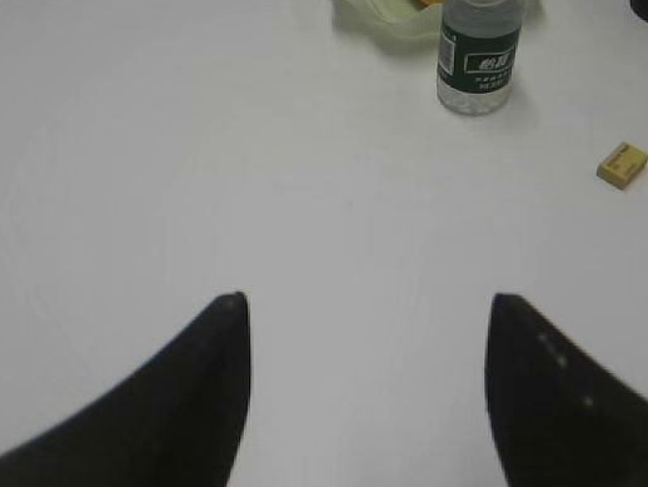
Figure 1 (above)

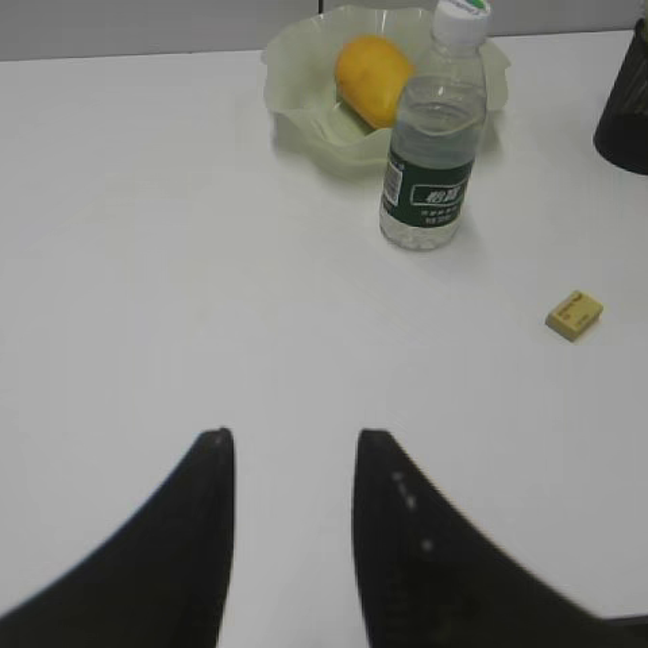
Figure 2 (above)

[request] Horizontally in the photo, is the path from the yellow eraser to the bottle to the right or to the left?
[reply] left
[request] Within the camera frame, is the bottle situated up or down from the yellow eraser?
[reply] up
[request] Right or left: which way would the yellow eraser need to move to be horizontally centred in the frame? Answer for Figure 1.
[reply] left
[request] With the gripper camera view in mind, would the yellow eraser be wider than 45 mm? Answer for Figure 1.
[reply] nope
